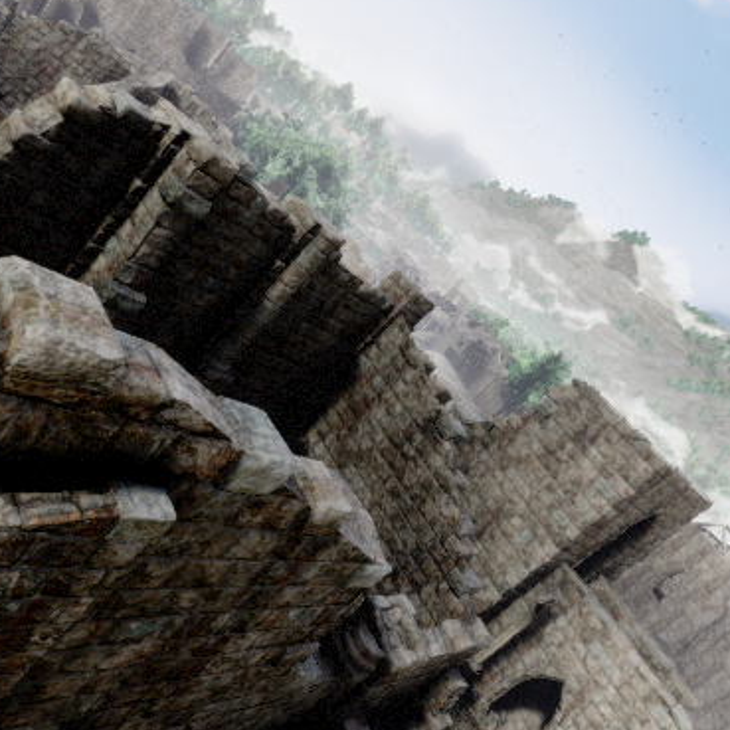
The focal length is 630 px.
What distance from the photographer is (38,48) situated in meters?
26.9

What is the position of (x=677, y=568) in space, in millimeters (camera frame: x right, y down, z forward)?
(24110, 15852, 48721)

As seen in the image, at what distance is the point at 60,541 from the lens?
12.9 feet

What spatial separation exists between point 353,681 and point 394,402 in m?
9.30

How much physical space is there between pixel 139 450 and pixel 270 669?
20.5 ft

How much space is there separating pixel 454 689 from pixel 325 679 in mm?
6445

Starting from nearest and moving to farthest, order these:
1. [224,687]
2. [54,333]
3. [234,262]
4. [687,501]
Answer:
[54,333], [224,687], [234,262], [687,501]

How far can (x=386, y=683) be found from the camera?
1228 cm

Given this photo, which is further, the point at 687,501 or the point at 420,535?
the point at 687,501

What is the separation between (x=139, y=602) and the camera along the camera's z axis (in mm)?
5814

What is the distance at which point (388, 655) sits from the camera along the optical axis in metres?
11.7

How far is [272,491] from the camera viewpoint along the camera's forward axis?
5557 mm

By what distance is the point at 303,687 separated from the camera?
10.7m

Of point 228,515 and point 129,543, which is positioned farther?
point 228,515

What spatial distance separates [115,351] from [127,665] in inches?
181

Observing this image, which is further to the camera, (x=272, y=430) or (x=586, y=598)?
(x=586, y=598)

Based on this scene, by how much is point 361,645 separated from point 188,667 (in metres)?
4.94

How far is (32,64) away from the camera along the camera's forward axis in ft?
88.9

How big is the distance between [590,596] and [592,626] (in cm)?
89

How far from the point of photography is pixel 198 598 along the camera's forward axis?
6.39m

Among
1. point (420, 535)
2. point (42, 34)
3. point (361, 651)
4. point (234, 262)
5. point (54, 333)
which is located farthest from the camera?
point (42, 34)

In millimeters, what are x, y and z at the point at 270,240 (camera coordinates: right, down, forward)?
(-2398, -3087, 16027)

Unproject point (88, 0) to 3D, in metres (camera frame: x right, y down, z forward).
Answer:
(-29.90, -39.01, 69.69)
